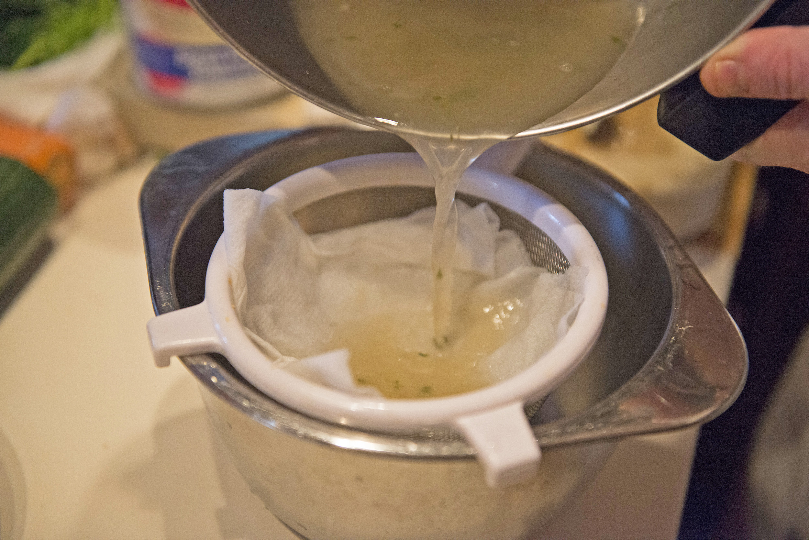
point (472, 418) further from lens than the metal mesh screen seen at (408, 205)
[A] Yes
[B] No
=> B
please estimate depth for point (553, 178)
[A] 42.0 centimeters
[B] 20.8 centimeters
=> A
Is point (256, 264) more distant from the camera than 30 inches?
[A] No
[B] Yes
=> A
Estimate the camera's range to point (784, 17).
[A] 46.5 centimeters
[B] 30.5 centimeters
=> B
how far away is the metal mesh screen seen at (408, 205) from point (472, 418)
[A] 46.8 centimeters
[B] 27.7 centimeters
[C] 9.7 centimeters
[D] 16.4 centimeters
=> D
